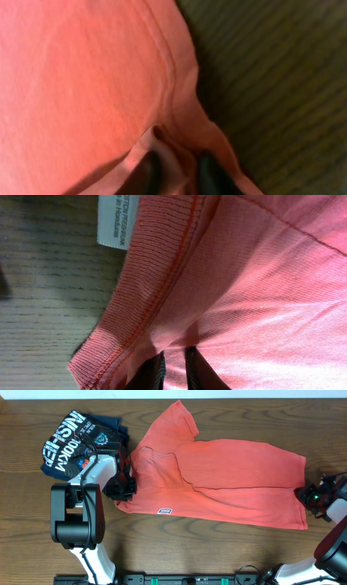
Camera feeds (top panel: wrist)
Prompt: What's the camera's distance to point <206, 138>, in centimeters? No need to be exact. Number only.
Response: 10

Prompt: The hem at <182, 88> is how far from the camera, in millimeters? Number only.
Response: 101

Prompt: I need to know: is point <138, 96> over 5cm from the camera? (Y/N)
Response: Y

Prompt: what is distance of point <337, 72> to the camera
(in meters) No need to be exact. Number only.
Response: 0.07

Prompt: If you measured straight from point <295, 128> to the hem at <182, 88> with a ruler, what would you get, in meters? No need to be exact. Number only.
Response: 0.05

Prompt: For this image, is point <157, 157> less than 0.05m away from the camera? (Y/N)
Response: N

